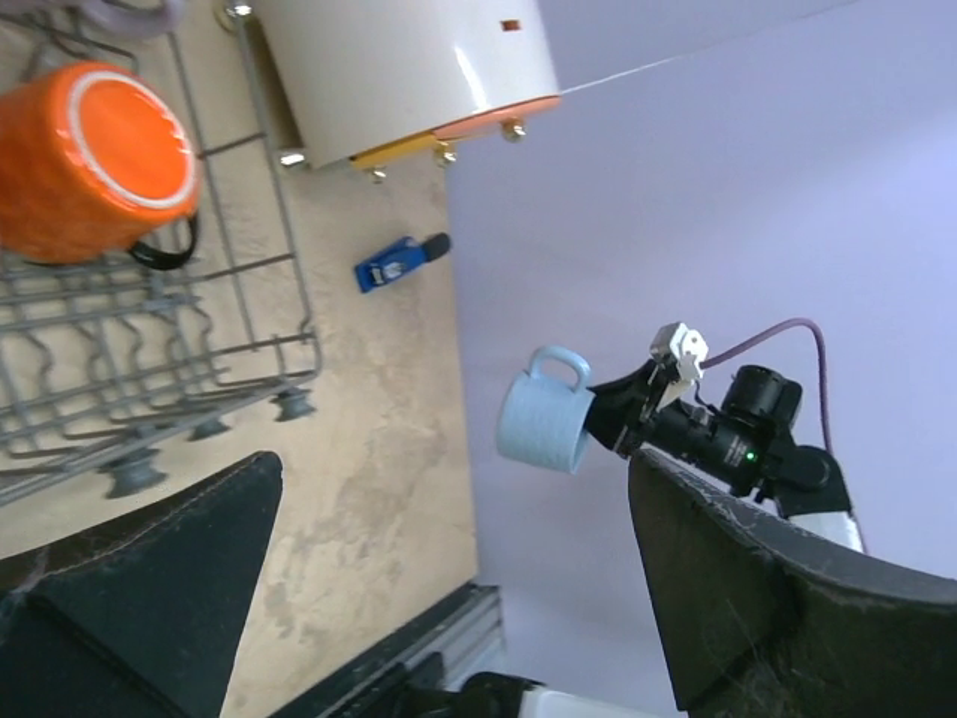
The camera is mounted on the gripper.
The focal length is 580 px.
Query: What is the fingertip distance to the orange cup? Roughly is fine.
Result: 253 millimetres
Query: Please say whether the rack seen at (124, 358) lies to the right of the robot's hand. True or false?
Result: False
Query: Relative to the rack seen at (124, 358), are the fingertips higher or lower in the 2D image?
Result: Lower
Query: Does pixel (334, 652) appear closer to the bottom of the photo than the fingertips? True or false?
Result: True
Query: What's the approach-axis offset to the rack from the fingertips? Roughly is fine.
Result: 177 millimetres
